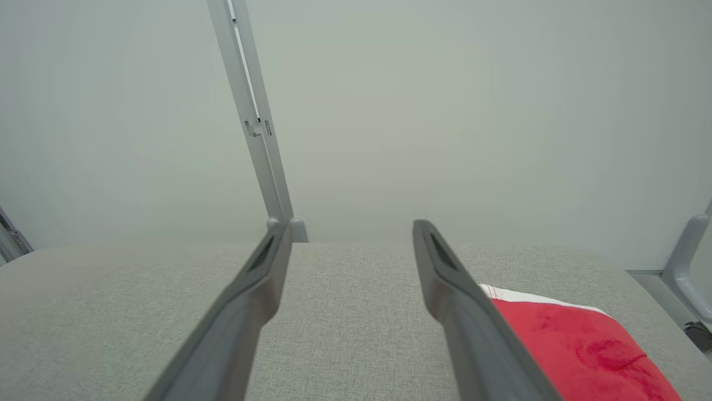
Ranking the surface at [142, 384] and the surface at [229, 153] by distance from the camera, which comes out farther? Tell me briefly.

The surface at [229, 153] sits farther back.

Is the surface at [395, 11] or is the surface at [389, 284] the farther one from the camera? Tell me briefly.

The surface at [395, 11] is deeper.

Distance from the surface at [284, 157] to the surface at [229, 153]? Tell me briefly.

Close to 14.6 centimeters.

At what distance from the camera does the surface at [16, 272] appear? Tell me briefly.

The depth is 49.5 centimeters.

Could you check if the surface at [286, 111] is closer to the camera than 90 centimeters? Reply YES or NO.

YES

